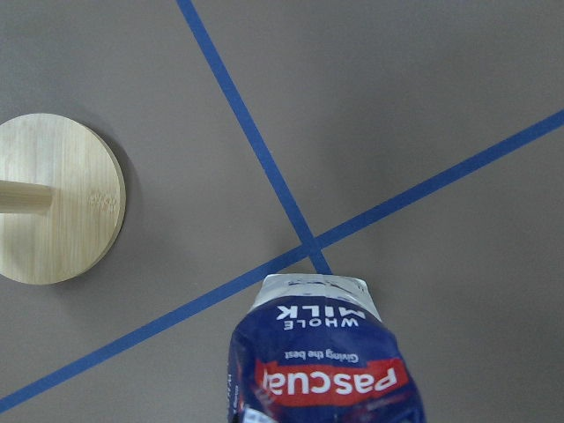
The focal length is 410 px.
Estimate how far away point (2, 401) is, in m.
0.318
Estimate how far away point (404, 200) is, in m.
0.298
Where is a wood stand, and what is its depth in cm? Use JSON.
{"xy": [53, 209], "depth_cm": 30.2}
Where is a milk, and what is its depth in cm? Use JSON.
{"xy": [322, 362], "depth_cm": 15.2}
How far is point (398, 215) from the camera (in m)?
0.298
